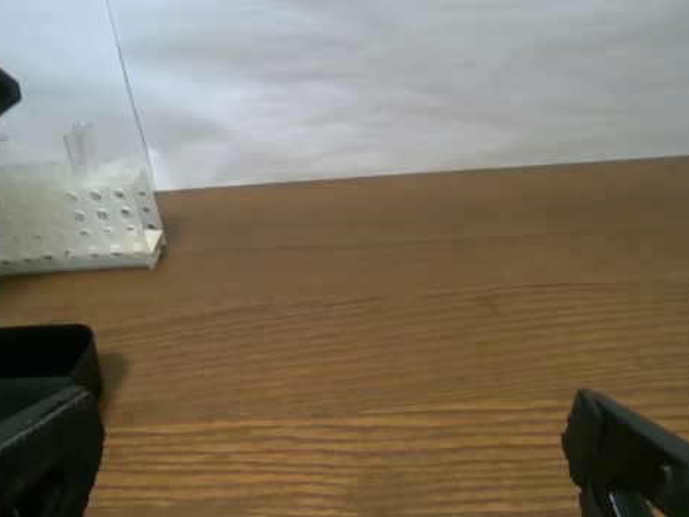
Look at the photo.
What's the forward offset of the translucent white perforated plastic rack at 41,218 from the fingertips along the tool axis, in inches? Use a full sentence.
To be level with the translucent white perforated plastic rack at 41,218, the gripper must still advance 13.2 inches.
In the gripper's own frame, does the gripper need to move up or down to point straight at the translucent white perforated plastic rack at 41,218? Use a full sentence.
In the gripper's frame, the vertical direction toward the translucent white perforated plastic rack at 41,218 is down.
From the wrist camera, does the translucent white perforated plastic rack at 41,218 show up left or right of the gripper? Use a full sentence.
To grasp the translucent white perforated plastic rack at 41,218, the jaws have to slide left.
